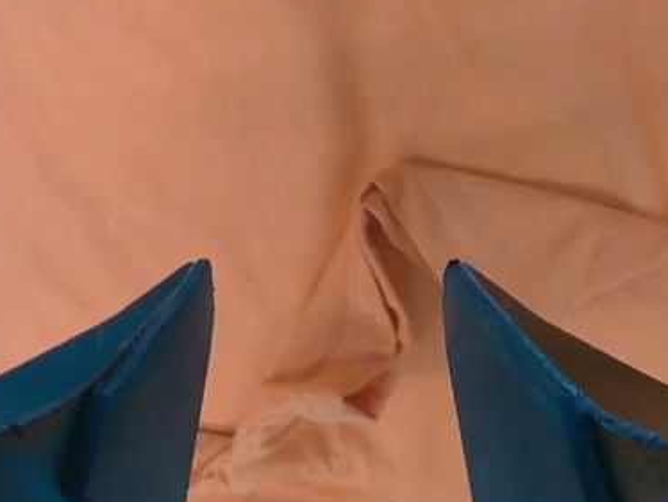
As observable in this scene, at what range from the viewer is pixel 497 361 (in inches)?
4.03

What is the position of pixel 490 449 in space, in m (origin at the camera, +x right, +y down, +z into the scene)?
(0.024, 0.030, 0.109)

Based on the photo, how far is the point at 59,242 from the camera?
0.853 feet

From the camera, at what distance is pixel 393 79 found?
20.5 cm

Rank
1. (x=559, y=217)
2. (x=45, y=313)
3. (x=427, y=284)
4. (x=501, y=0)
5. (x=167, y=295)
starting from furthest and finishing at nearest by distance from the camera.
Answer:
(x=45, y=313), (x=427, y=284), (x=559, y=217), (x=501, y=0), (x=167, y=295)

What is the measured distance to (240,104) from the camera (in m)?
0.220

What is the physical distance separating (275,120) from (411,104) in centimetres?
4.3

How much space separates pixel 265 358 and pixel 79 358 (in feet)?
0.549

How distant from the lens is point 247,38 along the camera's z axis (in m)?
0.211

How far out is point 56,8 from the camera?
22.3cm

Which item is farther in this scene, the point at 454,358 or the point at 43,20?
the point at 43,20

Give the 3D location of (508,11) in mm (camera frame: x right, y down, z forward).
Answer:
(48, -66, 189)

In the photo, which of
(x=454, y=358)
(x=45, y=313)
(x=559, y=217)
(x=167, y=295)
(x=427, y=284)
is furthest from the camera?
(x=45, y=313)

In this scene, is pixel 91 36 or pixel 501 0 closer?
pixel 501 0

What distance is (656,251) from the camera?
0.206 meters

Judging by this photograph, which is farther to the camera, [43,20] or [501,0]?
[43,20]

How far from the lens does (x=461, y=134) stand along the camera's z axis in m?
0.207

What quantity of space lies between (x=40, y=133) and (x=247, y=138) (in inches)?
3.07

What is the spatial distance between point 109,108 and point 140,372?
162 millimetres

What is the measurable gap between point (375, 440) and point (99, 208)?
129mm

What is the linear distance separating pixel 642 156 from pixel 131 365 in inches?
6.31

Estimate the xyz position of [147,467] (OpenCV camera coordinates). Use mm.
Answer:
(-25, 29, 98)

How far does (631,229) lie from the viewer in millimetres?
205
